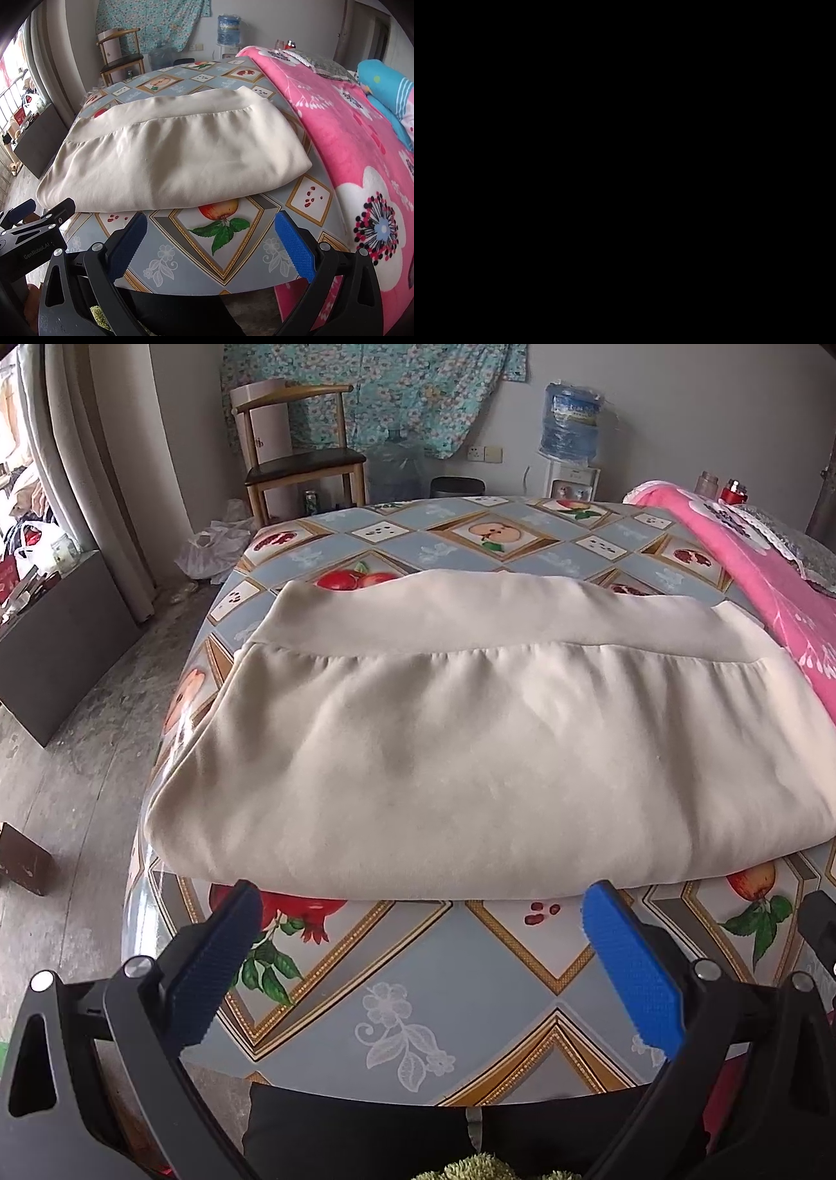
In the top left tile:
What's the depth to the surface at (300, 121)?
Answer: 31.6 centimeters, roughly.
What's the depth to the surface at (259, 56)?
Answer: 56.0 centimeters, roughly.
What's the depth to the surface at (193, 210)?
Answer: 21.0 centimeters, roughly.
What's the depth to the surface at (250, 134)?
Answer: 25.9 centimeters, roughly.
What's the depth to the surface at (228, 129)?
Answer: 26.1 centimeters, roughly.
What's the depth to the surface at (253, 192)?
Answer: 20.4 centimeters, roughly.
